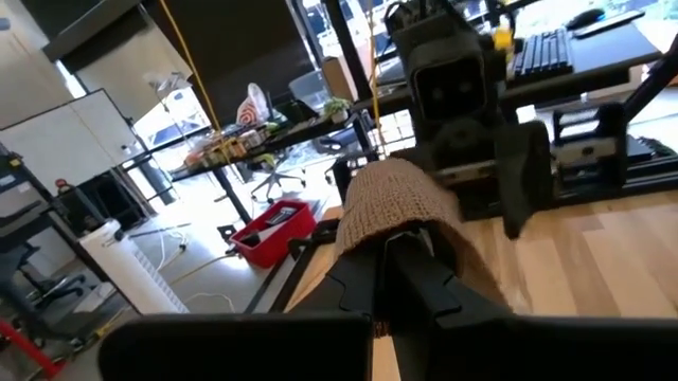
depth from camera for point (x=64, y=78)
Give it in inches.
144.3 inches.
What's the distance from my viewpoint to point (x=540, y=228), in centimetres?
61.0 centimetres.
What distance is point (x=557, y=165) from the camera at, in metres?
0.222 metres.
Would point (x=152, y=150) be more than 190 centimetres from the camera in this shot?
Yep.
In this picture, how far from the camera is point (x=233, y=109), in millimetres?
3553 millimetres.
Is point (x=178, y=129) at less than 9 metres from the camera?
Yep.
